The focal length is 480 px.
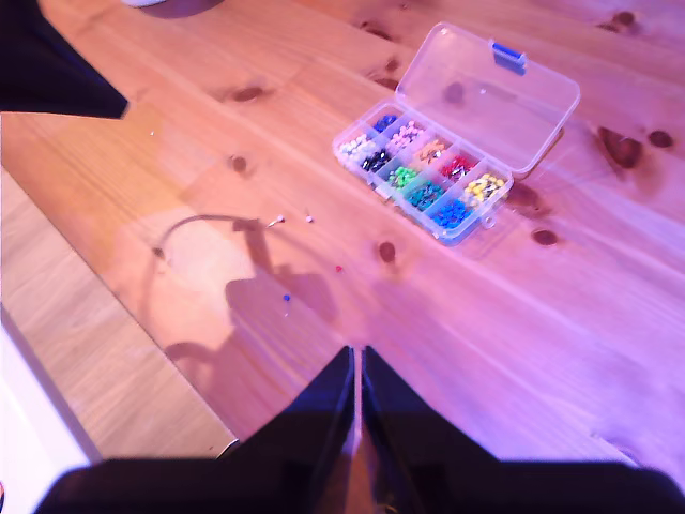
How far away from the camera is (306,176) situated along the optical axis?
0.384 metres

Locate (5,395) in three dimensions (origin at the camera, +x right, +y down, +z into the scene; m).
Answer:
(-0.243, 0.096, 0.343)

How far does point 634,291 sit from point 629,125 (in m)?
0.129

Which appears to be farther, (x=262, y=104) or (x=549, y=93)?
(x=262, y=104)

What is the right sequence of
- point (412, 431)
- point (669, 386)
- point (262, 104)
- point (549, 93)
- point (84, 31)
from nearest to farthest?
1. point (412, 431)
2. point (669, 386)
3. point (549, 93)
4. point (262, 104)
5. point (84, 31)

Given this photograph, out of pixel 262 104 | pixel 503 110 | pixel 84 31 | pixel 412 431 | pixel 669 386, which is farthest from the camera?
pixel 84 31

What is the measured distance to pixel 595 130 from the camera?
1.128 feet

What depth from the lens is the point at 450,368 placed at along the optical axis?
0.932 feet

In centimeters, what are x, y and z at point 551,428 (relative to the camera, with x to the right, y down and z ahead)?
(10.6, 8.9, 25.6)

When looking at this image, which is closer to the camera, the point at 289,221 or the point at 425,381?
the point at 425,381

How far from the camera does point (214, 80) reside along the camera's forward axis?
18.51 inches

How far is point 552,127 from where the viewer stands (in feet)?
1.156

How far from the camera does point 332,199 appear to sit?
1.202ft

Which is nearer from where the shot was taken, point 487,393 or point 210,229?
point 487,393

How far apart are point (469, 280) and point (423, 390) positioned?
0.250 feet

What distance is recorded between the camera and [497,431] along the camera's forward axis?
262 mm

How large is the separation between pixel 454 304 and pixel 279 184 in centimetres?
17.1

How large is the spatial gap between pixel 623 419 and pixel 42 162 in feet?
1.696

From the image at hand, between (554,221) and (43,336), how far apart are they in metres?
0.373

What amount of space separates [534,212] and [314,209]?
15.6cm

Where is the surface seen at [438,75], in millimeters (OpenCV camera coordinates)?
(74, -154, 406)

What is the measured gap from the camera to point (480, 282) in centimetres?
30.6

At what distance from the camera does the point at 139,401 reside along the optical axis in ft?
1.044
